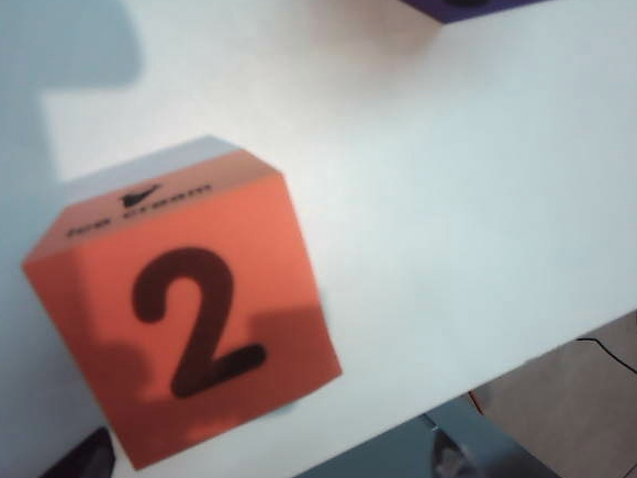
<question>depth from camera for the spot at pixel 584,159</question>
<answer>Around 18 centimeters.</answer>
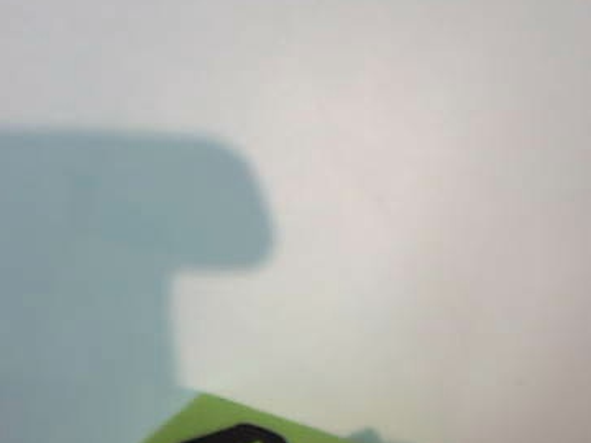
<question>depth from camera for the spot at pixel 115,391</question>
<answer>Around 14 centimeters.</answer>
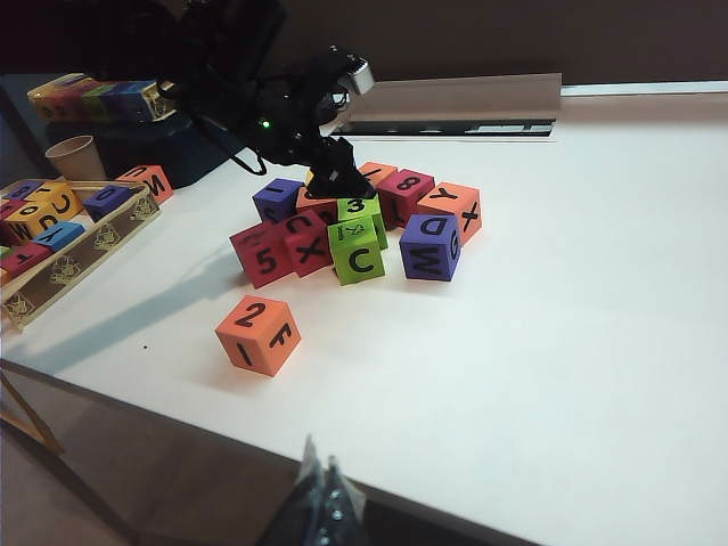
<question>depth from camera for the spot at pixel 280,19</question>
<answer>Around 45 centimeters.</answer>
